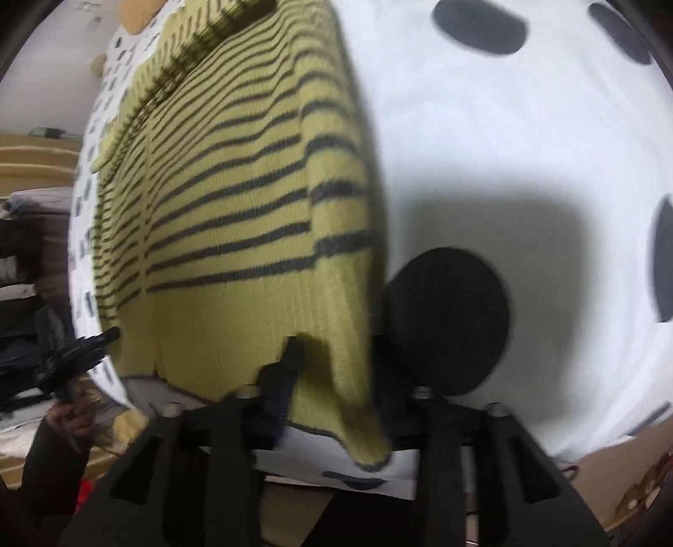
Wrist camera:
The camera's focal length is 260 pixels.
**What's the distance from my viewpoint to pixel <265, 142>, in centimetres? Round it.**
13

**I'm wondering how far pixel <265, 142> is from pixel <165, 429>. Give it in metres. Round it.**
0.14

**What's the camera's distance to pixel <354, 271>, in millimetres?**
89

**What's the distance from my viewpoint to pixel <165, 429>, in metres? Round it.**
0.05

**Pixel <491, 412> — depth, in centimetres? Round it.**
6

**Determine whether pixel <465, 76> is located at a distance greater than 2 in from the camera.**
yep

